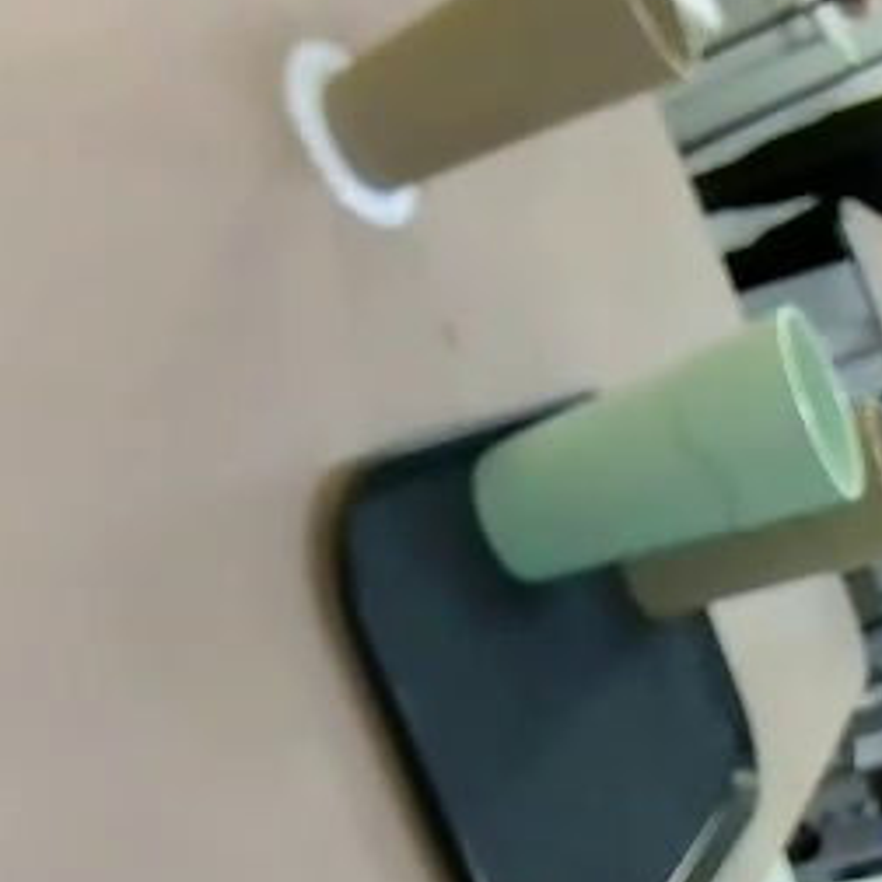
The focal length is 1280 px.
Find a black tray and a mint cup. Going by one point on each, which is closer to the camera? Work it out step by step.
Black tray: pixel (565, 726), depth ~ 58.4 cm
Mint cup: pixel (736, 442), depth ~ 51.4 cm
Depths: 51.4 < 58.4
Closer to the camera: mint cup
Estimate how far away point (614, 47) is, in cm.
50.2
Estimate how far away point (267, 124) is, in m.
0.515
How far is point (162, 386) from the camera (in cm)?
40.8
